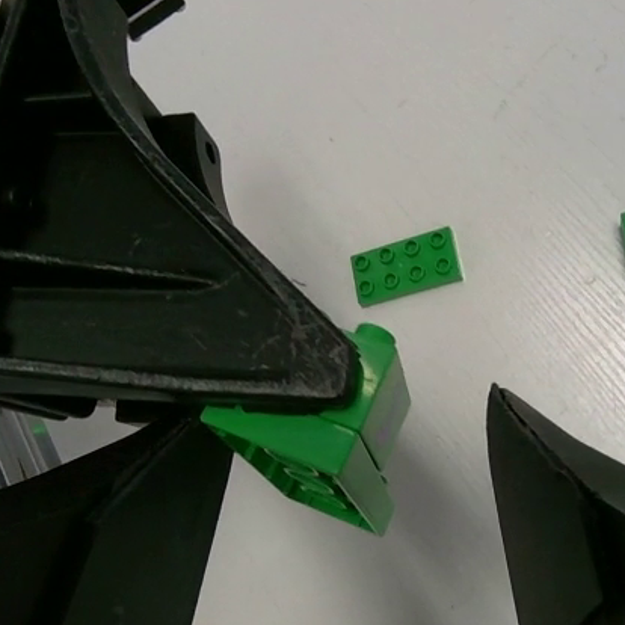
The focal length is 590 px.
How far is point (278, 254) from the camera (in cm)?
39.2
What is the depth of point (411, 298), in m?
0.35
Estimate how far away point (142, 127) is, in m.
0.13
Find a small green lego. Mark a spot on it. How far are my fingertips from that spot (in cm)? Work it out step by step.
Where the fingertips would meet: at (360, 402), depth ≈ 14.9 cm
Small green lego: at (420, 263), depth ≈ 34.6 cm
Ahead = object depth - fingertip depth = 34.6 - 14.9 = 19.7 cm
Right of the fingertips ≈ 2.7 cm
Down from the fingertips ≈ -5.9 cm
Total distance = sqrt(ahead^2 + right^2 + down^2) = sqrt(19.7^2 + 2.7^2 + (-5.9)^2) = 20.7 cm
